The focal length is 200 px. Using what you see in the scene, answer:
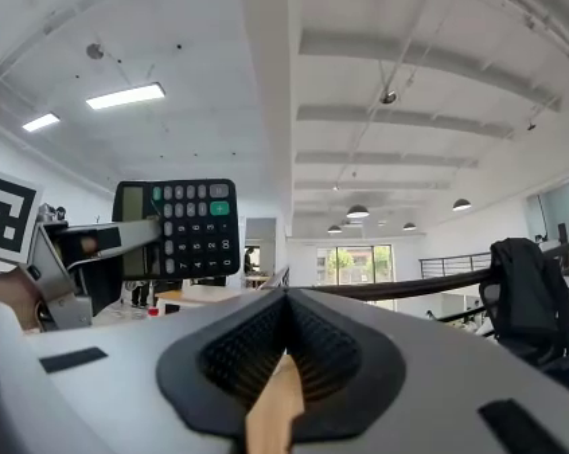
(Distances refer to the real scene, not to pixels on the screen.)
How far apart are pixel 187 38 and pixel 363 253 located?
7.843m

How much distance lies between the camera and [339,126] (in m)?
3.688

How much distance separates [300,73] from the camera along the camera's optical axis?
246.8cm

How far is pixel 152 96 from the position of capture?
177.7 centimetres

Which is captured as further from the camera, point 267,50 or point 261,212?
point 261,212

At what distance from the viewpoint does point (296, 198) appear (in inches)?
265.63

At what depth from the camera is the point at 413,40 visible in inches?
65.32

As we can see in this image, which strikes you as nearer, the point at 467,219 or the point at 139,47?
the point at 139,47

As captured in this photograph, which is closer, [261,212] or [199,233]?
[199,233]

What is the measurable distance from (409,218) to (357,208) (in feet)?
13.753

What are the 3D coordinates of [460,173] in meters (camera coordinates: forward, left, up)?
(5.263, -5.756, 1.509)

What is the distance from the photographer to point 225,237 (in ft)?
0.777

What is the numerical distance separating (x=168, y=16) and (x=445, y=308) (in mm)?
10859

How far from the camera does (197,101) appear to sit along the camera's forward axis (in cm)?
299.9

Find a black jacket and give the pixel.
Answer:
(530,300)

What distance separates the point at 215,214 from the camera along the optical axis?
0.766 ft

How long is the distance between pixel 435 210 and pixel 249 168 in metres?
6.814

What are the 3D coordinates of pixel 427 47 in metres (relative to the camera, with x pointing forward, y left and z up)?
(1.703, -1.914, 2.266)
